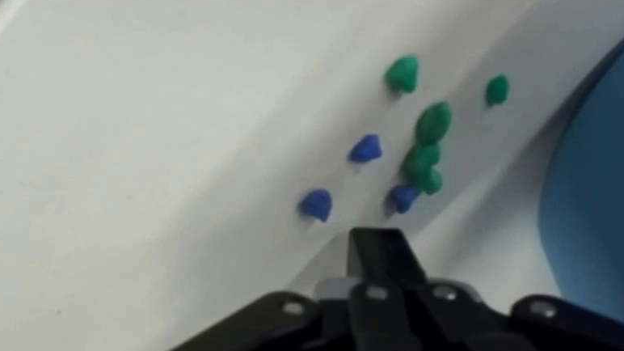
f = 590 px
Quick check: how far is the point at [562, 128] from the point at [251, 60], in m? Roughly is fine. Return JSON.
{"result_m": 0.11}
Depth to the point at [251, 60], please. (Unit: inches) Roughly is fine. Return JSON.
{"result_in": 5}
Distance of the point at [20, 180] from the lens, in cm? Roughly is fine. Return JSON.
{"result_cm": 12}
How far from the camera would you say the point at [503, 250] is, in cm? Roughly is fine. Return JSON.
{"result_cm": 22}
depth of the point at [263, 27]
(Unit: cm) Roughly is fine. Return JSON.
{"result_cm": 13}
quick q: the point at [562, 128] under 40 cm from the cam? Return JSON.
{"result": true}
